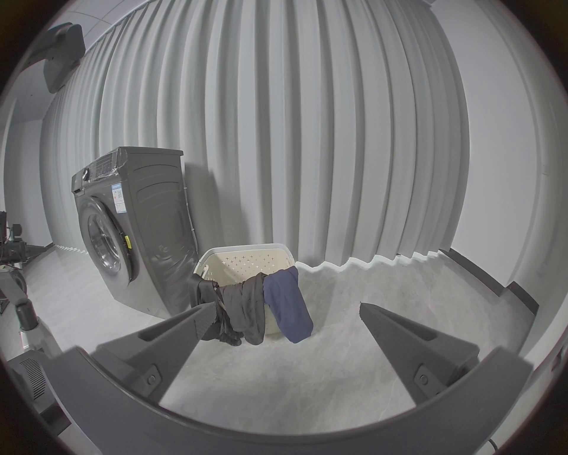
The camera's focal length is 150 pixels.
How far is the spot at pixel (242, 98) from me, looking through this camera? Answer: Around 29.8 inches
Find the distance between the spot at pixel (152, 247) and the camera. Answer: Around 21.1 inches
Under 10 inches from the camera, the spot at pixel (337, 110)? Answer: No
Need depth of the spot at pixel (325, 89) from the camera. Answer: Around 27.6 inches
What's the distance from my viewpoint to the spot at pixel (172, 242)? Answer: Around 26.3 inches
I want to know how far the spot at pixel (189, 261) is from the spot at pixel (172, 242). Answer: Around 7.5 inches
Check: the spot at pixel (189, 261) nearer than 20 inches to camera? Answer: No
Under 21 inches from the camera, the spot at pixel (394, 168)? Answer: No
